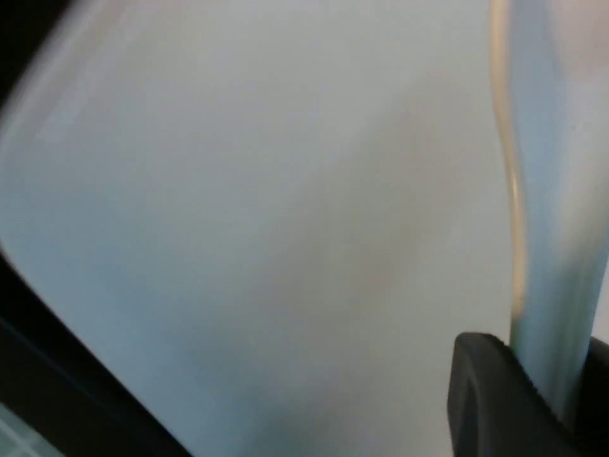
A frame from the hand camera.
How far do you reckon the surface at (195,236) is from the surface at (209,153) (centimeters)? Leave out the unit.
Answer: 3.2
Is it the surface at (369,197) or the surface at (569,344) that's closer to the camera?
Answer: surface at (569,344)
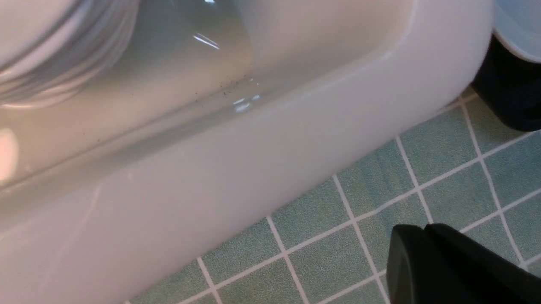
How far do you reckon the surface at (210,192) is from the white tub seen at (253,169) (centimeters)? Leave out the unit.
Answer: 1.1
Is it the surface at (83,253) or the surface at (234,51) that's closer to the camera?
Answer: surface at (83,253)
